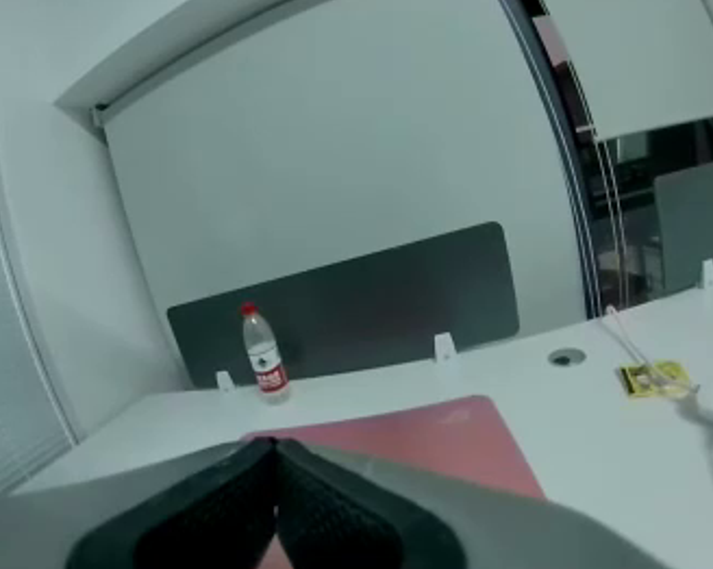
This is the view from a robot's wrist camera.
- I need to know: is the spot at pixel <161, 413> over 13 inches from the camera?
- Yes
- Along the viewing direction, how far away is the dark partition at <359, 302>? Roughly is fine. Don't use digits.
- Twenty-eight inches
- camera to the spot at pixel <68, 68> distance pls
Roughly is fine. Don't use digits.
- Twenty-seven inches
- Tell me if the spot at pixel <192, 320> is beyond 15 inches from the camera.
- Yes
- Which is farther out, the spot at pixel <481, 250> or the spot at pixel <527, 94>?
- The spot at pixel <527, 94>
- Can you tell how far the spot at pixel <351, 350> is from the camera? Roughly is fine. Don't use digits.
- Twenty-nine inches
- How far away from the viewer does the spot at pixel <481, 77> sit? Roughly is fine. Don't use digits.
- Thirty inches
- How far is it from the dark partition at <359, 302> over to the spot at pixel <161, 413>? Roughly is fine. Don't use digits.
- Twenty-three inches
